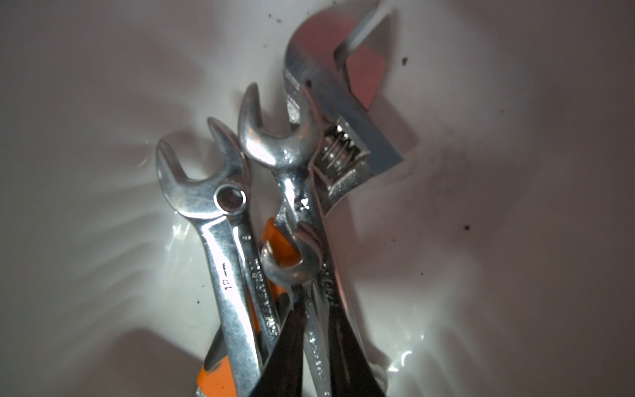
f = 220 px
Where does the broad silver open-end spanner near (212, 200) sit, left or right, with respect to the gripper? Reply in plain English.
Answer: Left for the broad silver open-end spanner near (212, 200).
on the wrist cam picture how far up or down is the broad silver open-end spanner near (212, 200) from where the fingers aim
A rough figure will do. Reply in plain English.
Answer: Just 2 inches up.
